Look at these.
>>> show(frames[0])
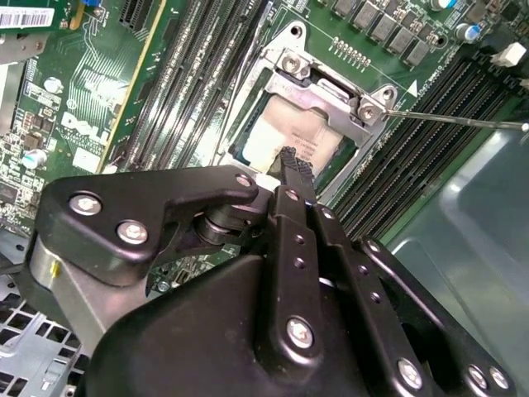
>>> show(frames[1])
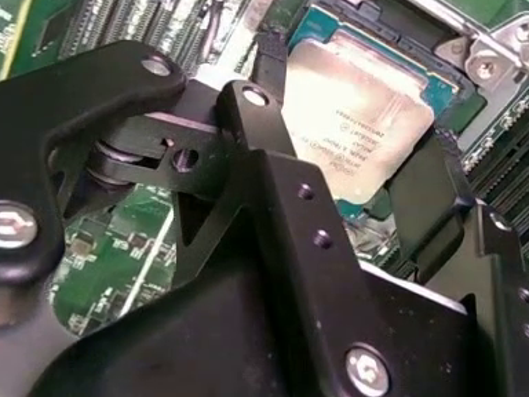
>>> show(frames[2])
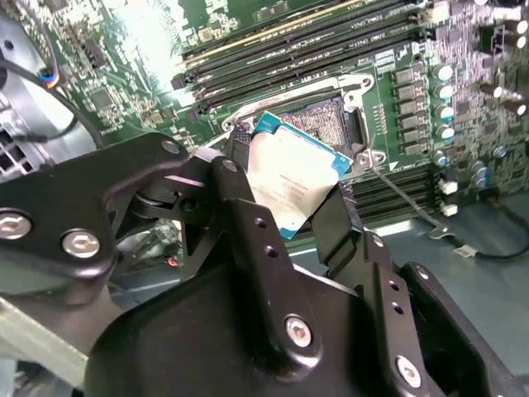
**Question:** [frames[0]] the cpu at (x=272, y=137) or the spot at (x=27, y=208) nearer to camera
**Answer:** The cpu at (x=272, y=137)

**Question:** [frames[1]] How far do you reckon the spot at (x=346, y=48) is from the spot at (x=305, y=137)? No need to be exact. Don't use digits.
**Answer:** Three centimetres

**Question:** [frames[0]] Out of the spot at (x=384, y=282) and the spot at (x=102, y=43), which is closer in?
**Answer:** The spot at (x=384, y=282)

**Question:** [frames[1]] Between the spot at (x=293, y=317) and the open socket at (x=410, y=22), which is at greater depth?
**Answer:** The open socket at (x=410, y=22)

